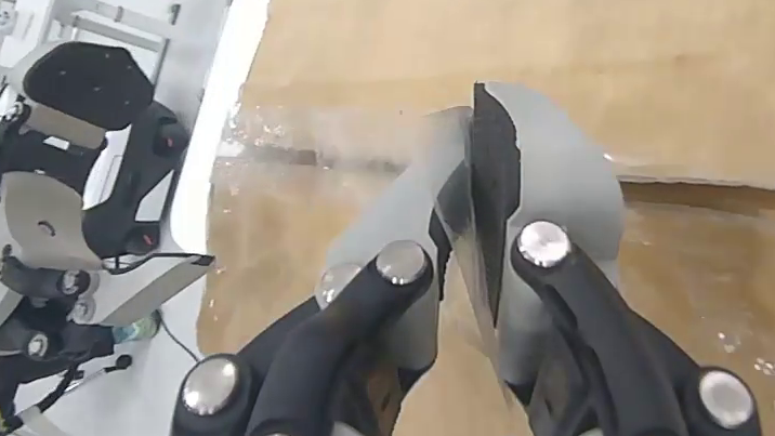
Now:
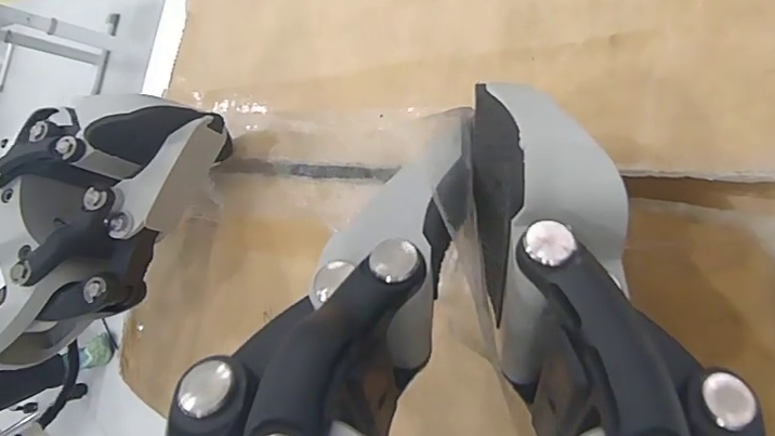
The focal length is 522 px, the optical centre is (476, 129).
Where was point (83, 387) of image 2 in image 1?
[127, 359]
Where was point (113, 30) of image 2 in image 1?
[173, 20]
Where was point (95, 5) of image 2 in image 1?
out of view
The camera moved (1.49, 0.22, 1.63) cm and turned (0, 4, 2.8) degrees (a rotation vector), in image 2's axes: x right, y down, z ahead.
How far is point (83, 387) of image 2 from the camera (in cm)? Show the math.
Match in image 1: (127, 359)
Lens distortion: too large to triangulate
Depth ~ 194.3 cm
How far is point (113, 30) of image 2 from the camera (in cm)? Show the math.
Match in image 1: (173, 20)
Lens distortion: small
Without the rotation = (173, 20) rotated by (0, -4, -2.8) degrees = (117, 32)
Disparity in x = 117 - 113 = 4 px, too small to triangulate
Depth ~ 242.8 cm
